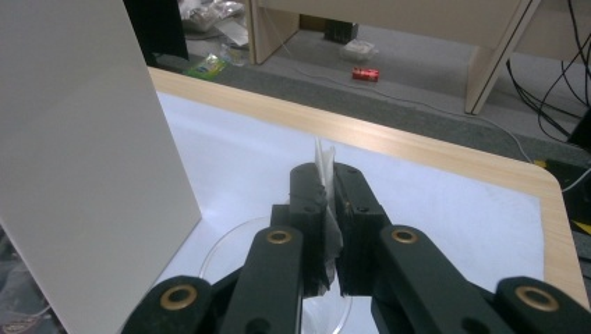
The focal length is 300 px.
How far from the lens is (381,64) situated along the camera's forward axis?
1757mm

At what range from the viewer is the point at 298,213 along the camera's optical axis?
0.077 metres

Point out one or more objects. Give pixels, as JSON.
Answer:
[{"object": "thin white packet", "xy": [322, 153]}]

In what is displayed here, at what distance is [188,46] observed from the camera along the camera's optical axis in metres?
1.844

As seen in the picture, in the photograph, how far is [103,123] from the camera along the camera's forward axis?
0.496 feet

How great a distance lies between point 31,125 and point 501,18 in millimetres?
1492

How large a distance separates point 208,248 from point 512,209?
0.279 meters

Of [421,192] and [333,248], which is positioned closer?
[333,248]

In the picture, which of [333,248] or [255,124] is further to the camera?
[255,124]

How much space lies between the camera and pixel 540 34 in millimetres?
1180

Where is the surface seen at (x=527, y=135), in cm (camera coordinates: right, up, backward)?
(104.7, 14.0, -135.4)

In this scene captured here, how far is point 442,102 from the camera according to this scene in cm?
151.7

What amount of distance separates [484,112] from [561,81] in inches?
24.02

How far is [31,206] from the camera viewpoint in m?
0.129

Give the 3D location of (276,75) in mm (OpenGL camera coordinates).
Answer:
(-100, 496, -1649)

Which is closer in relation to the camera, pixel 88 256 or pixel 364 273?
pixel 364 273

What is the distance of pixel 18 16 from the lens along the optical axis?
0.108 meters

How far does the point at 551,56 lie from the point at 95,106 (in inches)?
63.49
